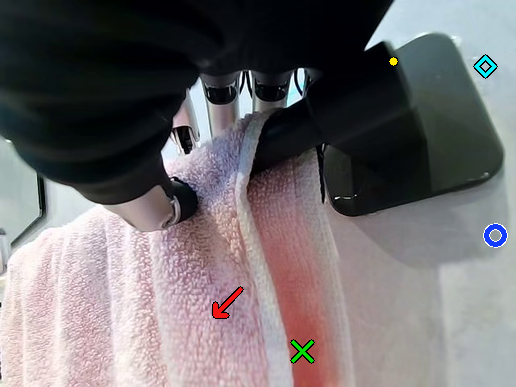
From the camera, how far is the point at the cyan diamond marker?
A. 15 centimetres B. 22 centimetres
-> A
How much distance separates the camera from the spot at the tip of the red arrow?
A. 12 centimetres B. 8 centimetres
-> A
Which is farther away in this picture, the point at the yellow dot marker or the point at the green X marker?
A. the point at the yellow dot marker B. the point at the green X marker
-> B
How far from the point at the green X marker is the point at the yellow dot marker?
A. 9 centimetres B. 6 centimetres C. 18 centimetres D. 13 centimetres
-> D
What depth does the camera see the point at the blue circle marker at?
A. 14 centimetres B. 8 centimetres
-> A
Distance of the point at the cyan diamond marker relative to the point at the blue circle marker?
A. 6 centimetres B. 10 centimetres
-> B
